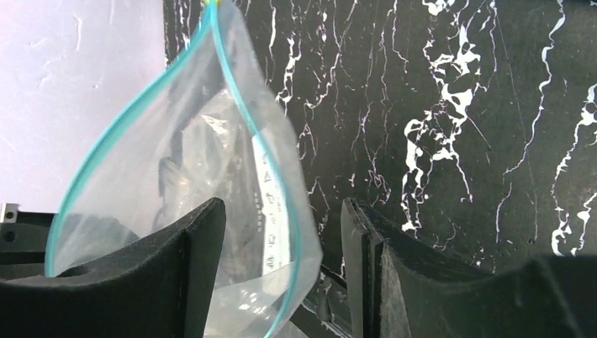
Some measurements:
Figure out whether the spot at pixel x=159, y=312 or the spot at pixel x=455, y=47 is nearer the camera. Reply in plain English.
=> The spot at pixel x=159, y=312 is nearer.
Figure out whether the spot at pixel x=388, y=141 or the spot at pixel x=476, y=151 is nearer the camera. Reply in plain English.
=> The spot at pixel x=476, y=151 is nearer.
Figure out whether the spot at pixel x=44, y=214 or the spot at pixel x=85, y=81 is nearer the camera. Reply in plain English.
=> The spot at pixel x=44, y=214 is nearer.
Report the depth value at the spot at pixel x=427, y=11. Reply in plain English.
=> About 31.2 cm from the camera.
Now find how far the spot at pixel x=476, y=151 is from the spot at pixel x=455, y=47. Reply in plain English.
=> approx 8.9 cm
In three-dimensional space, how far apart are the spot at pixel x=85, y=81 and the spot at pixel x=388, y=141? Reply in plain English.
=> Close to 59.6 cm.
